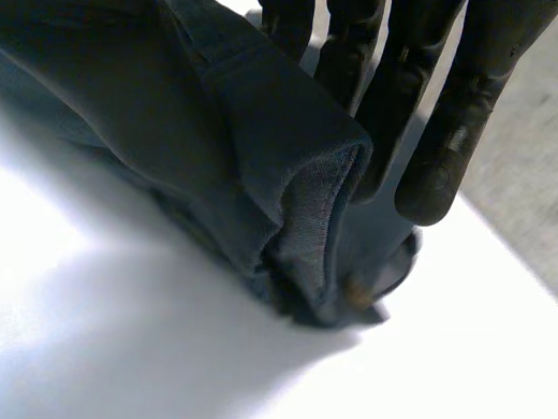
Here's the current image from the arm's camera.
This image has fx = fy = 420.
range to the point at (x=482, y=196) = 55.2 cm
range to the point at (x=554, y=63) = 48.9 cm
range to the point at (x=426, y=297) = 30.5 cm
range to the point at (x=176, y=304) = 17.9 cm
range to the point at (x=122, y=392) = 14.3 cm
range to the point at (x=437, y=257) = 37.0 cm
the point at (x=179, y=340) depth estimate = 16.9 cm
